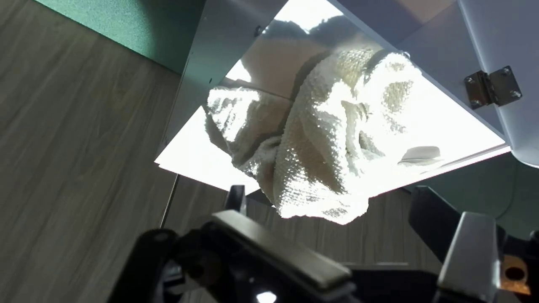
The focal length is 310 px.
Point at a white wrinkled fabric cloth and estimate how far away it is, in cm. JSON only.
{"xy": [321, 159], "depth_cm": 26.3}
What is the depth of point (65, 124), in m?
0.724
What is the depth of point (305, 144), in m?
0.265
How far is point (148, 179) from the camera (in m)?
0.788
